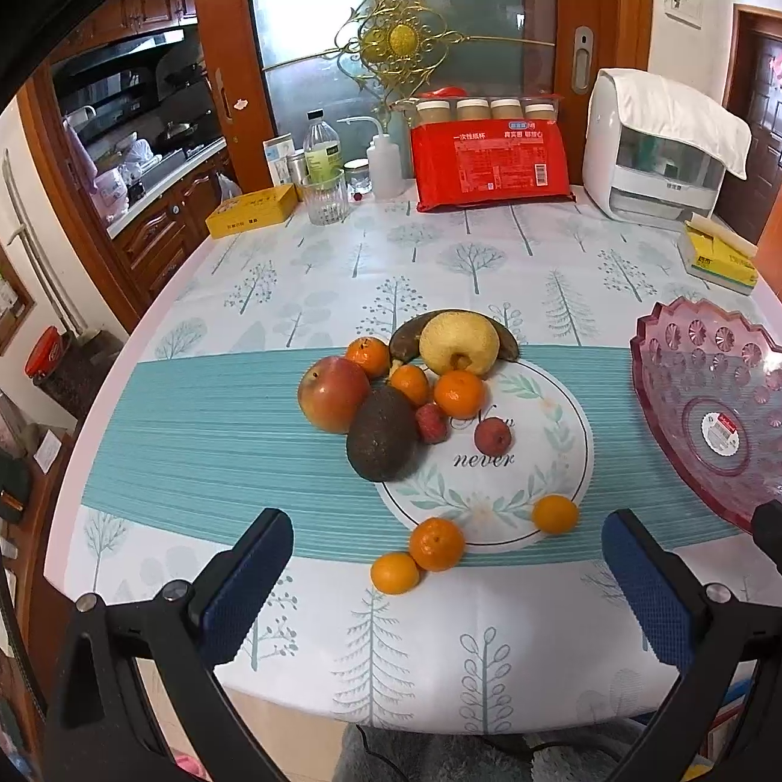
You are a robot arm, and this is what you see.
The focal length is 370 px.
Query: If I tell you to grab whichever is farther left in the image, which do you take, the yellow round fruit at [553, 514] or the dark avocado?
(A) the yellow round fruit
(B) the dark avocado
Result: B
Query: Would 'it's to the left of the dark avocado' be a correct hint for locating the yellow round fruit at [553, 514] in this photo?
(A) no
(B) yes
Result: A
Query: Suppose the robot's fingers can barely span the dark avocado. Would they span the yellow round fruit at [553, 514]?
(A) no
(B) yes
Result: B
